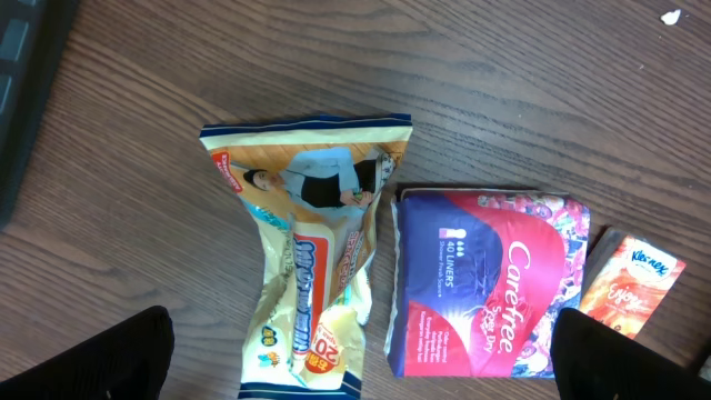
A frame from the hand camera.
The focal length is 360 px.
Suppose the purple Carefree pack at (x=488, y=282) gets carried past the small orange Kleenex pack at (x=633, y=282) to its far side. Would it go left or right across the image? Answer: Right.
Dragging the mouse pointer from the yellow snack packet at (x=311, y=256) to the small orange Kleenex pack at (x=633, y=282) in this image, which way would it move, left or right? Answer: Right.
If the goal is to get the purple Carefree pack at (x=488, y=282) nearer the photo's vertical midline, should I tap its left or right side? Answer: Right.
